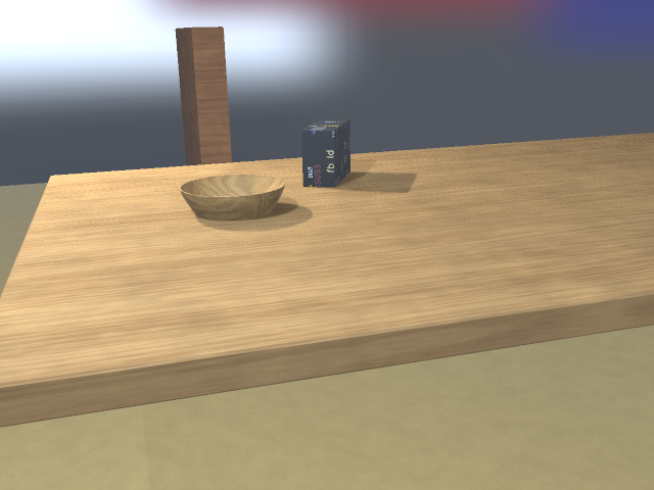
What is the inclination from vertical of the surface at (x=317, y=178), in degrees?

0

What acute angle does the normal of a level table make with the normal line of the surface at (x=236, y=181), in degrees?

67

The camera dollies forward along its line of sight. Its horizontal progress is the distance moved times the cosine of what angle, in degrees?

17

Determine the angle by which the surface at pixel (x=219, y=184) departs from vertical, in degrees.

25

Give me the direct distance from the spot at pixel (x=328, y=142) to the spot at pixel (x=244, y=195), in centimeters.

20.0

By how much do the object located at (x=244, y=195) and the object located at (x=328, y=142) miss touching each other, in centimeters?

8.7

